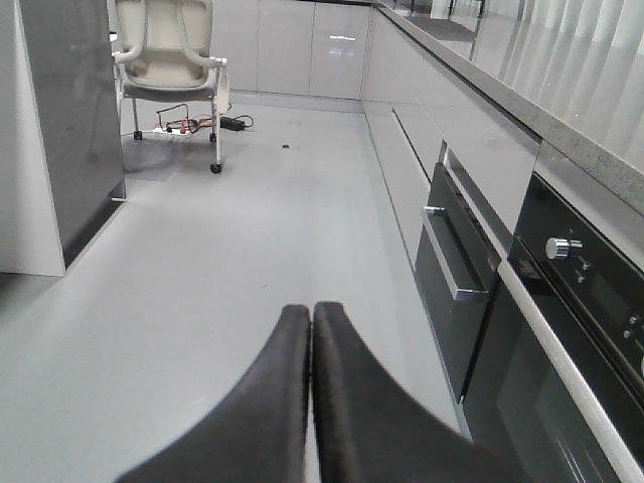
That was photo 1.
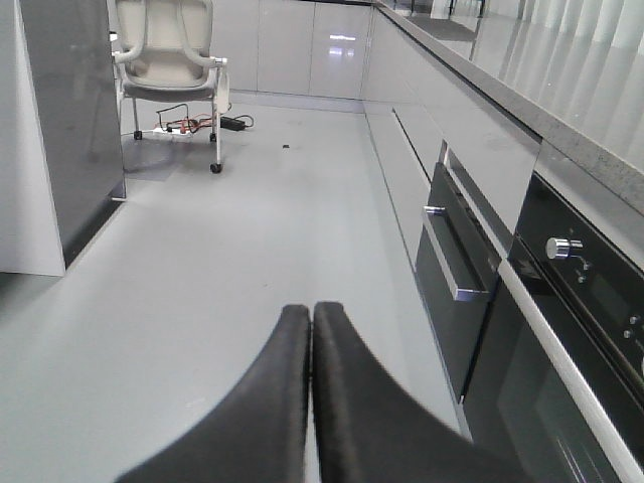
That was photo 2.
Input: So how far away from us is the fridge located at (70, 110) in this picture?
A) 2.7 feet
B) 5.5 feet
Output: B)
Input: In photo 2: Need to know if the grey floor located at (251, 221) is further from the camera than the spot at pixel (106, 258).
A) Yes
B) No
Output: A)
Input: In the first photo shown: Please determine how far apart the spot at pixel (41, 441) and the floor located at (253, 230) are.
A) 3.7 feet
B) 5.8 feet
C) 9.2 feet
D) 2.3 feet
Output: A)
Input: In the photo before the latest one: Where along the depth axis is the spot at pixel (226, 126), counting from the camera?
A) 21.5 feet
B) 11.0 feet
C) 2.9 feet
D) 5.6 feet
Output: B)
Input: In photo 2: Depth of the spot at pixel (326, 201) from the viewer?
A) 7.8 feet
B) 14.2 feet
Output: A)
